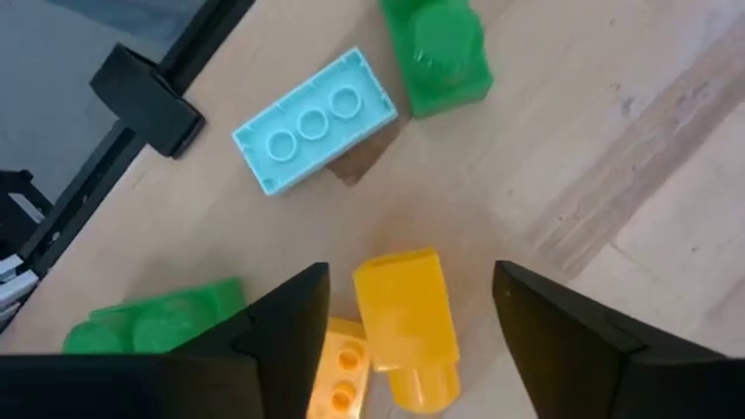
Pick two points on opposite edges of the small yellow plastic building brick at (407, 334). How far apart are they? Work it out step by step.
Actual size ~ 2.9 cm
Edge pixels: (368, 342), (452, 325)
Apparent size = sqrt((452 - 368)**2 + (342 - 325)**2) = 86 px
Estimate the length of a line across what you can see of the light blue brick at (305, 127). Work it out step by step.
Actual size ~ 6.3 cm
Edge pixels: (250, 165), (378, 80)
Apparent size = sqrt((378 - 250)**2 + (165 - 80)**2) = 154 px
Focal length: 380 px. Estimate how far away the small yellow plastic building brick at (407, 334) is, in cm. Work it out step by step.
Distance = focal length * actual size / apparent size = 380 * 2.9 / 86 = 12.8 cm
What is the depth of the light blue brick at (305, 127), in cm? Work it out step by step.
Distance = focal length * actual size / apparent size = 380 * 6.3 / 154 = 15.5 cm
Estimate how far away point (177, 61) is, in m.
0.178
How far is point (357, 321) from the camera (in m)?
0.165
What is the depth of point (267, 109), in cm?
15.5
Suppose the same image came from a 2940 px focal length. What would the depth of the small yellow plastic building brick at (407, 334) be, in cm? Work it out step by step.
Distance = focal length * actual size / apparent size = 2940 * 2.9 / 86 = 99.1 cm
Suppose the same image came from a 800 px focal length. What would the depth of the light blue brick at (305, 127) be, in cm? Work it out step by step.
Distance = focal length * actual size / apparent size = 800 * 6.3 / 154 = 32.7 cm
